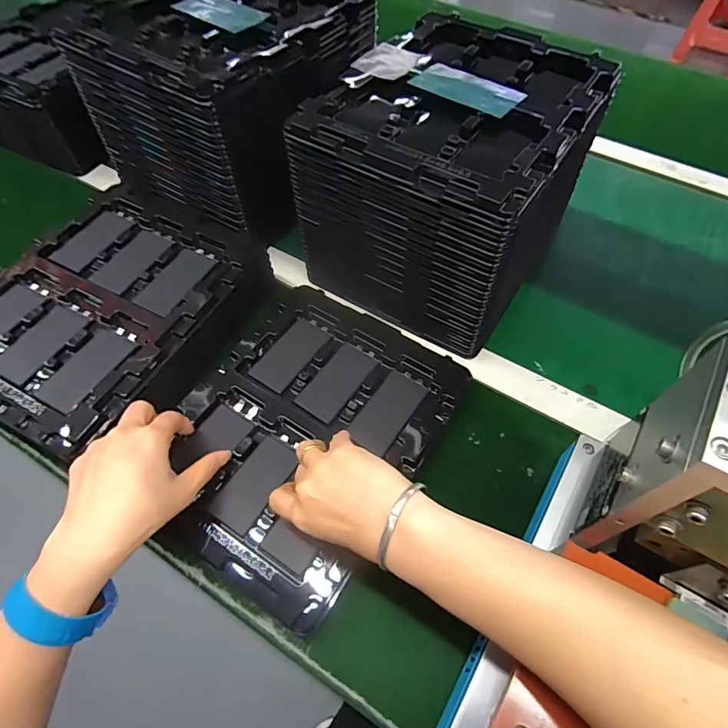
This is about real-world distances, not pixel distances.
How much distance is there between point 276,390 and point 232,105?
0.271 m

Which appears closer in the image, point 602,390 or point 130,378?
point 130,378

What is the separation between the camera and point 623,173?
64.6 cm

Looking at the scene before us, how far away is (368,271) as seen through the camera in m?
0.467

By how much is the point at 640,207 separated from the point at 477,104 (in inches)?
13.21

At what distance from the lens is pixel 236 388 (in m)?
0.448

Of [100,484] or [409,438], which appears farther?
[409,438]

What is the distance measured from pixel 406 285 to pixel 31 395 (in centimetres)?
35.0

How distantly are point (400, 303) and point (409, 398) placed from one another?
0.107 m

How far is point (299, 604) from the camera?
13.32 inches

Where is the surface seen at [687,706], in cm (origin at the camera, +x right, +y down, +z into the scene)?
(12.6, 13.4, 16.8)

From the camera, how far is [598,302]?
0.545 metres

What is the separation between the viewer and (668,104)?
2.501 ft

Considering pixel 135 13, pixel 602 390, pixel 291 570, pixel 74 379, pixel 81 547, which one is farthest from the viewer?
pixel 135 13

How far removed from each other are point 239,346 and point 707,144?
0.770m

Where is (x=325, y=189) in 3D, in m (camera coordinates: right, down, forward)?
(-0.034, -0.156, 0.419)

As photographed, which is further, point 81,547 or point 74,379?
point 74,379

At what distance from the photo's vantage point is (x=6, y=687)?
10.97 inches

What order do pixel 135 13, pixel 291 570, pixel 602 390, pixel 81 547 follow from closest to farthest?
pixel 81 547 → pixel 291 570 → pixel 602 390 → pixel 135 13

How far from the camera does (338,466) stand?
1.002ft

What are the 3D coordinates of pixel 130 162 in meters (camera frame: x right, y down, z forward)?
(-0.277, -0.239, 0.565)

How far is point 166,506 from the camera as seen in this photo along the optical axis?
0.333m

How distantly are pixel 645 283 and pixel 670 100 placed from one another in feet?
1.470
